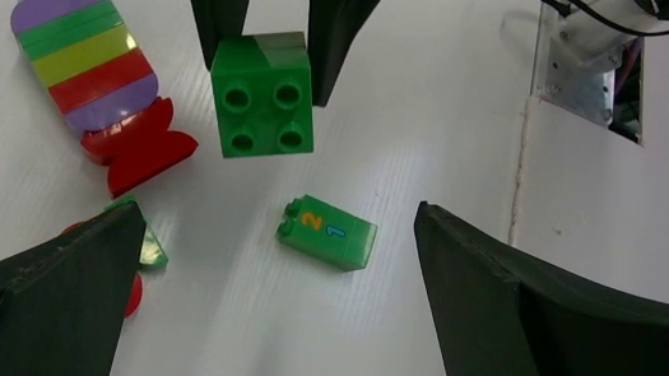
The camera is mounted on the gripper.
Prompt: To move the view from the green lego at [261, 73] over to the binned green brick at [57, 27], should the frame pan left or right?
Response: left

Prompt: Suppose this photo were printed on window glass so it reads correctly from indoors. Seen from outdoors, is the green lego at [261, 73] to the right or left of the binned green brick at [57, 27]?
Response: left

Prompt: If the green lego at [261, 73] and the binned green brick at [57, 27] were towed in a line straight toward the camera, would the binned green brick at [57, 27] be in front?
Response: no

